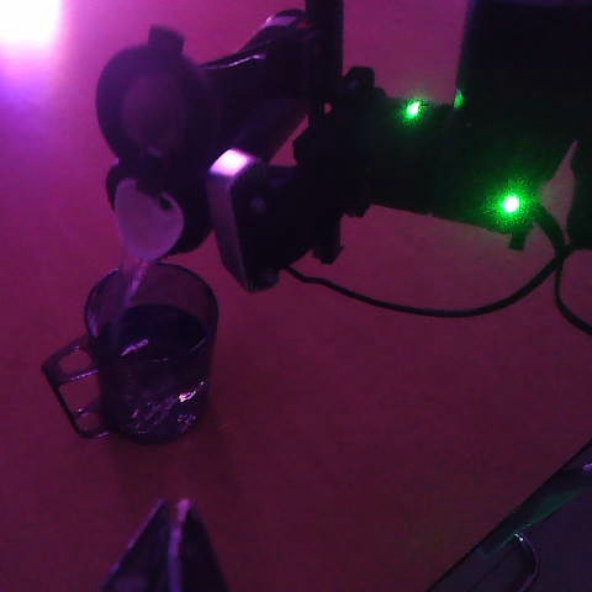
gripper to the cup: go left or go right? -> left
